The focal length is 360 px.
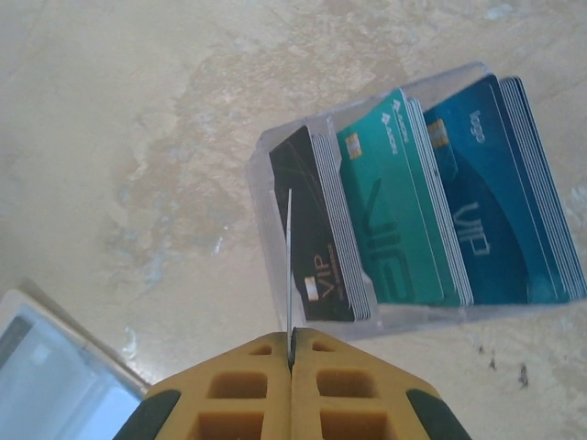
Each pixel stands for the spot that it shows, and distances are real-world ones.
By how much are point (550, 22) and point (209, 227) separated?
9.20 inches

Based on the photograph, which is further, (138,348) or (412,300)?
(138,348)

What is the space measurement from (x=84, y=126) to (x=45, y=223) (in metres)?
0.068

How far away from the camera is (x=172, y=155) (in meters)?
0.226

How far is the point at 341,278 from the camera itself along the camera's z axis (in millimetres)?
156

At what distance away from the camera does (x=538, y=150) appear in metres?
0.131

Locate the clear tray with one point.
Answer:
(261, 171)

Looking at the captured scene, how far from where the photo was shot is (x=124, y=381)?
213 mm

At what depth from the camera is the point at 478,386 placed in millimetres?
194

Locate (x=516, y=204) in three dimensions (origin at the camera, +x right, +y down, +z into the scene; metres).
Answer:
(0.084, -0.005, 0.133)

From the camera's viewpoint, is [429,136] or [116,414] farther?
[116,414]

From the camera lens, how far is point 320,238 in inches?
6.41

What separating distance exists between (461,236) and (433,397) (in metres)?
0.104

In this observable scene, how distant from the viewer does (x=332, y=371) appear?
7.2 centimetres

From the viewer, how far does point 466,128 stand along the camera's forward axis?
0.145 m

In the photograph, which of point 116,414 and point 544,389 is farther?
point 116,414

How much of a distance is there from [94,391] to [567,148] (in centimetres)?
30.9

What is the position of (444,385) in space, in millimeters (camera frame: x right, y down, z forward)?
(84, 92, 196)
